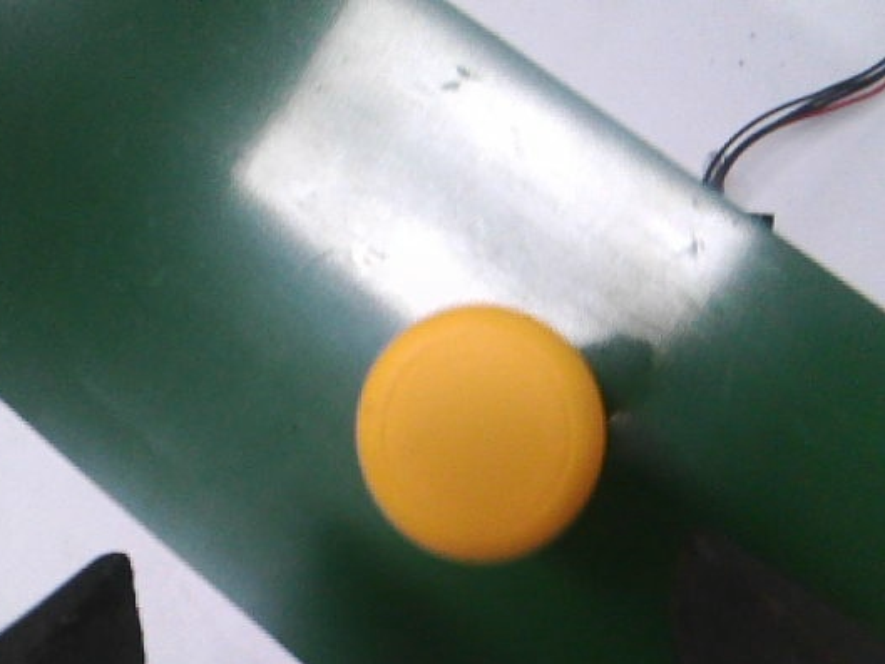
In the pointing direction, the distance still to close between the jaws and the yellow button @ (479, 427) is 1 centimeter.
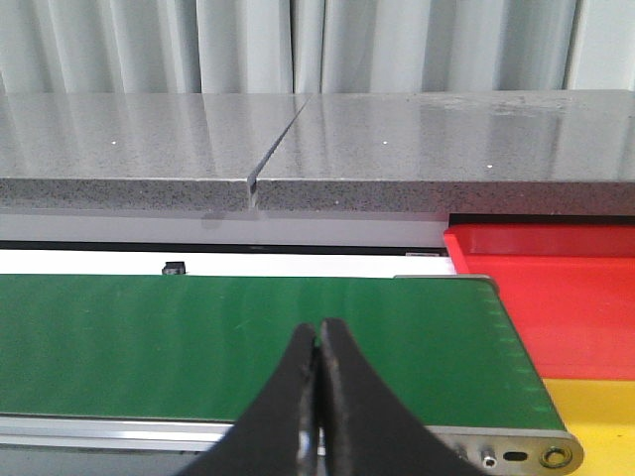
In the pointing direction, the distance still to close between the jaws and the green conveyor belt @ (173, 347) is 17 centimeters.
